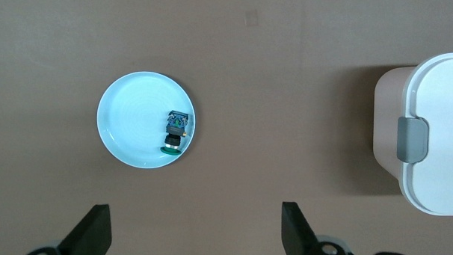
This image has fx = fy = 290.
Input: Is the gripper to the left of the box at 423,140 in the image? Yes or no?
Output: Yes.
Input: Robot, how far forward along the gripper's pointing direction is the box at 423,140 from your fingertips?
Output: 23.6 cm ahead.
